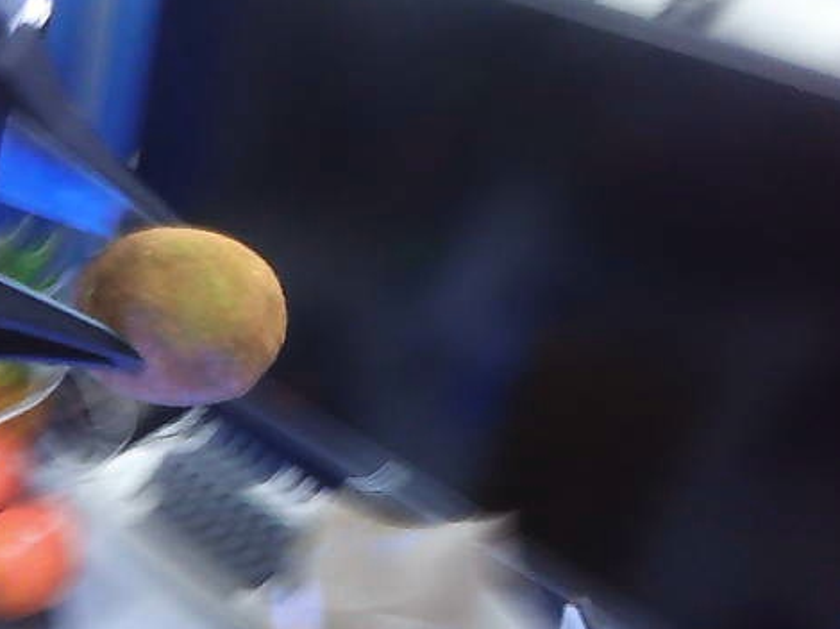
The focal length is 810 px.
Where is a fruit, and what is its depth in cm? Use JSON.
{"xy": [186, 313], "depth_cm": 23.4}
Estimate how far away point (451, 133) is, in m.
0.529
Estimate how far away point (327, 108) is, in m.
0.573
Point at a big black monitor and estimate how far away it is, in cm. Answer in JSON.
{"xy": [517, 283], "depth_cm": 53.2}
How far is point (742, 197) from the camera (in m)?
0.453
